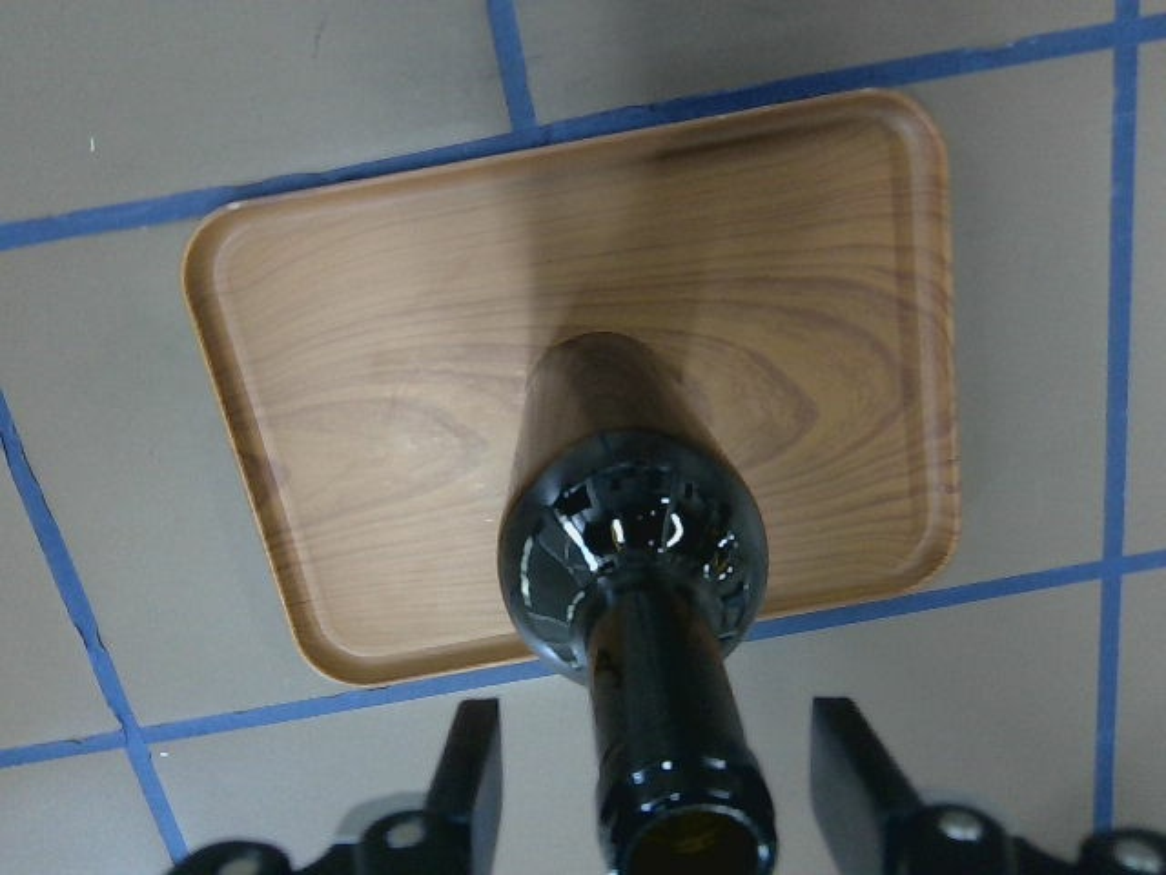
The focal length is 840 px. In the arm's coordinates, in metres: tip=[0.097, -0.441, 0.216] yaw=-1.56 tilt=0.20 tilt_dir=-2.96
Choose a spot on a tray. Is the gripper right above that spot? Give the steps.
Tray: at (767, 245)
Going straight down, the gripper lands at: (653, 742)
Offset right in the image ~ 0.071 m
Offset up in the image ~ 0.075 m
Image right, in the arm's axes = (cos(yaw), sin(yaw)) = (cos(-1.56), sin(-1.56)) = (0.011, -1.000)
Image up, in the arm's axes = (-sin(yaw), cos(yaw)) = (1.000, 0.011)
Move = offset right * image right + offset up * image up = 0.071 * (0.011, -1.000) + 0.075 * (1.000, 0.011) = (0.076, -0.070) m
Goal = tip + move = (0.097, -0.441) + (0.076, -0.070) = (0.173, -0.511) m
Distance to move = sqrt(0.076**2 + (-0.070)**2) = 0.103 m
Lined up (within 0.02 m)? 0.103 >= 0.02, so no
